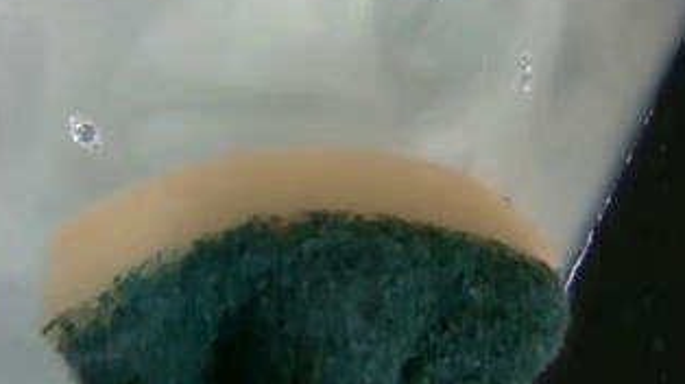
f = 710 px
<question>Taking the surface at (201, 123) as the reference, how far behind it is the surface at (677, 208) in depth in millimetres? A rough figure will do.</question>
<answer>27 millimeters.</answer>
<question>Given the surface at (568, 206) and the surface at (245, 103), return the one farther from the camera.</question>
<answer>The surface at (568, 206).</answer>
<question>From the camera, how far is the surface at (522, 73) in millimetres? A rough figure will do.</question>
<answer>159 millimeters.</answer>
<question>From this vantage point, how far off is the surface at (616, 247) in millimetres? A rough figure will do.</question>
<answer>166 millimeters.</answer>
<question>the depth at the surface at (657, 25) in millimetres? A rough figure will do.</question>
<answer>172 millimeters.</answer>
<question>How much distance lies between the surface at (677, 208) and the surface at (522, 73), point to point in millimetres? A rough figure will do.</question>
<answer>46 millimeters.</answer>
